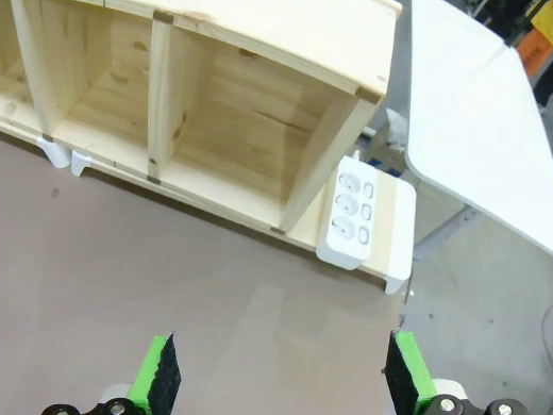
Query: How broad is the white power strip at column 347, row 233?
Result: 3.1in
